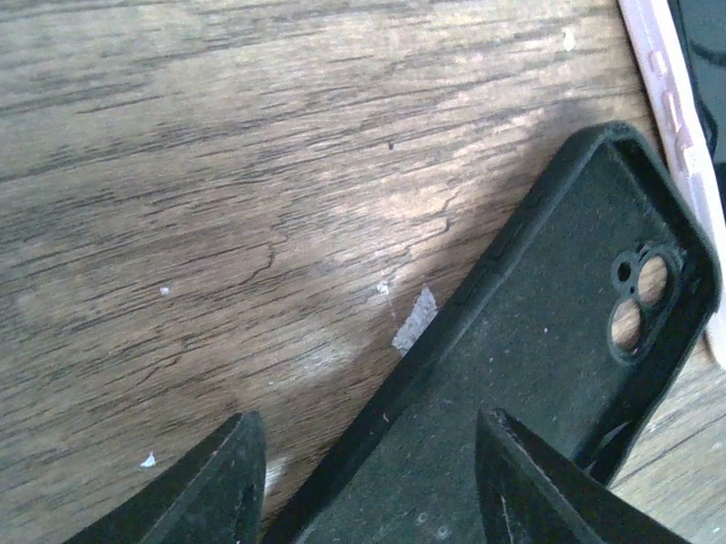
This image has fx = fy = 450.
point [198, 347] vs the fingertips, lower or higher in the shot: higher
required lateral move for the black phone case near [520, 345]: right
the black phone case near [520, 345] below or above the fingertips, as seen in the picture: above
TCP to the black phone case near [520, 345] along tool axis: 1.3 in
